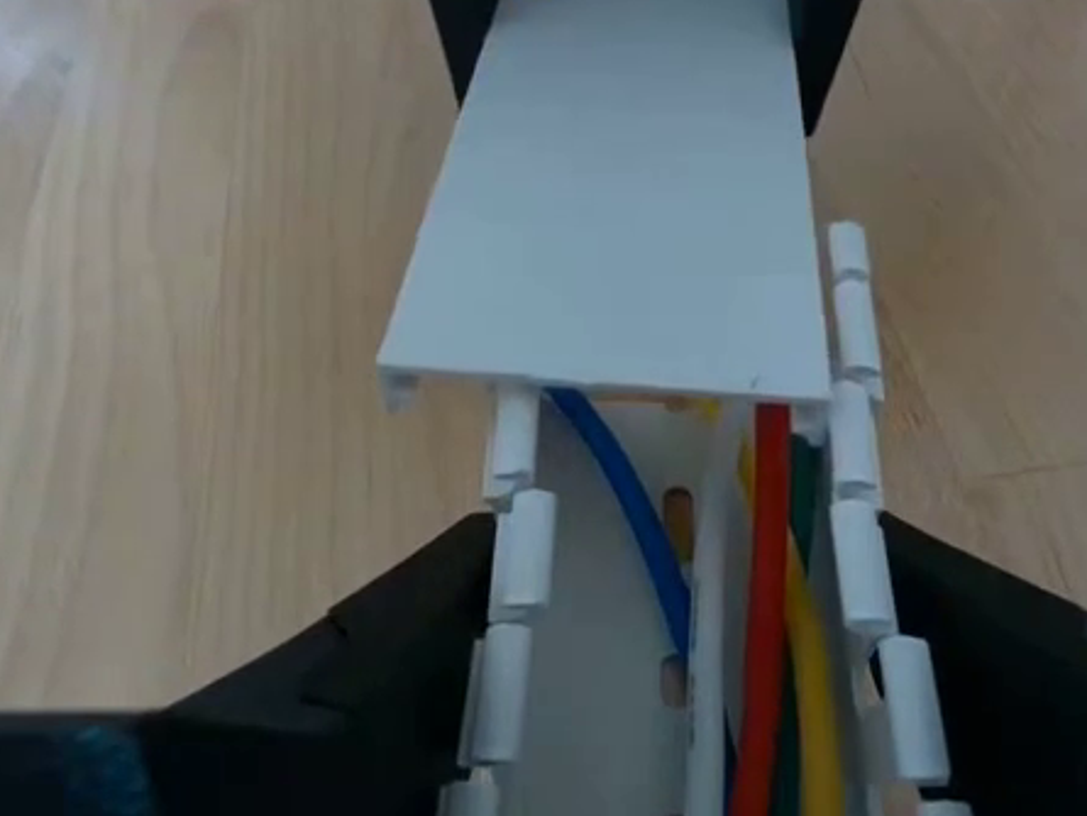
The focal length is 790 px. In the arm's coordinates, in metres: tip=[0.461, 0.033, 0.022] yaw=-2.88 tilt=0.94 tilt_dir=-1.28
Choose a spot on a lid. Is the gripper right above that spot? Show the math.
Lid: pixel (624, 208)
Where the gripper would land: (686, 590)
Error right in the picture ~ -0.008 m
Error up in the picture ~ 0.034 m
Picture right, in the arm's axes = (cos(yaw), sin(yaw)) = (cos(-2.88), sin(-2.88)) = (-0.966, -0.259)
Picture up, in the arm's axes = (-sin(yaw), cos(yaw)) = (0.259, -0.966)
Move = error right * picture right + error up * picture up = -0.008 * (-0.966, -0.259) + 0.034 * (0.259, -0.966) = (0.017, -0.031) m
Goal = tip + move = (0.461, 0.033) + (0.017, -0.031) = (0.478, 0.002) m
Distance to move = sqrt(0.017**2 + (-0.031)**2) = 0.035 m
Lined up (within 0.02 m)? 0.035 >= 0.02, so no
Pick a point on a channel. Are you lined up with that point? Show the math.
Channel: pixel (516, 577)
Where the gripper would land: (686, 590)
Error right in the picture ~ -0.020 m
Error up in the picture ~ -0.014 m
Picture right, in the arm's axes = (cos(yaw), sin(yaw)) = (cos(-2.88), sin(-2.88)) = (-0.966, -0.259)
Picture up, in the arm's axes = (-sin(yaw), cos(yaw)) = (0.259, -0.966)
Move = error right * picture right + error up * picture up = -0.020 * (-0.966, -0.259) + (-0.014) * (0.259, -0.966) = (0.016, 0.019) m
Goal = tip + move = (0.461, 0.033) + (0.016, 0.019) = (0.477, 0.052) m
Distance to move = sqrt(0.016**2 + 0.019**2) = 0.025 m
Lined up (within 0.02 m)? 0.025 >= 0.02, so no
